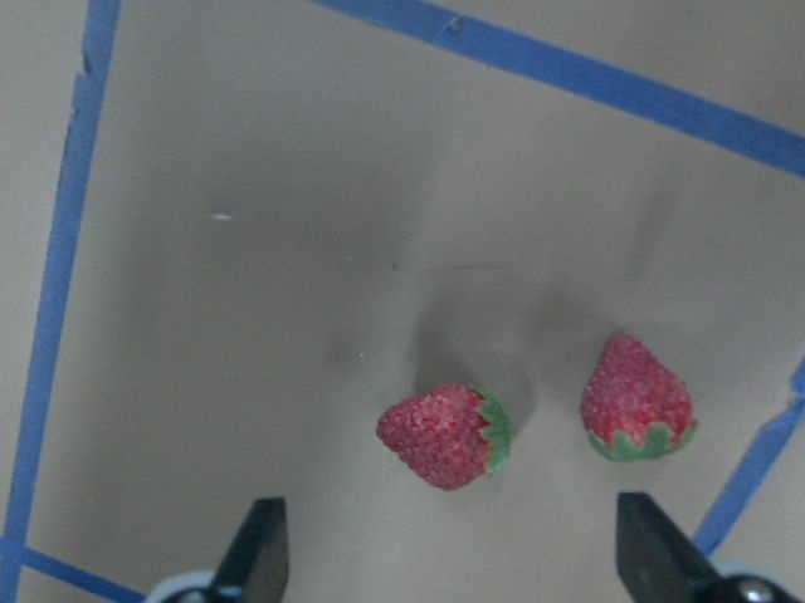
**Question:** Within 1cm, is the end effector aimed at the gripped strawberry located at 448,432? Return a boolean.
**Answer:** false

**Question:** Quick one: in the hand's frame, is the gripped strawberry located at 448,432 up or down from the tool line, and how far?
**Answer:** up by 0.020m

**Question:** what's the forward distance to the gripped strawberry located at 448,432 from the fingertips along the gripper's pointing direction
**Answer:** approx. 0.008m

